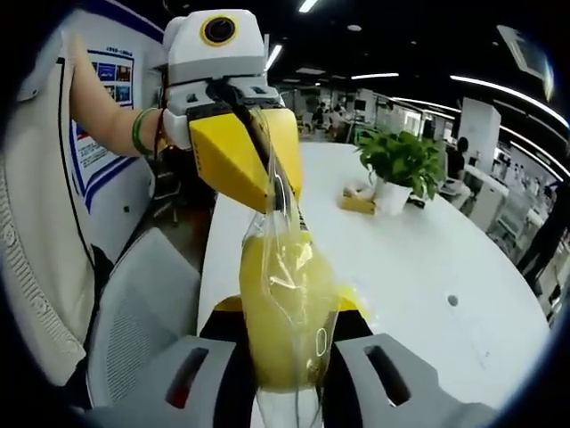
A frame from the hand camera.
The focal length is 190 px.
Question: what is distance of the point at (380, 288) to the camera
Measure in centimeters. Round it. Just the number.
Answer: 38

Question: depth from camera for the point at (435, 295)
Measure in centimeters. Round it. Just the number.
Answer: 33

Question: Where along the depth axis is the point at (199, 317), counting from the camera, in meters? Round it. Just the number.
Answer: 0.31

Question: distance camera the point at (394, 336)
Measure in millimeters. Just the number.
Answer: 268

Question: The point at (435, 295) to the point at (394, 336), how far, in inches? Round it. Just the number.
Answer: 7

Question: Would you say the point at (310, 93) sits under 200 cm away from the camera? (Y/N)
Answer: N.

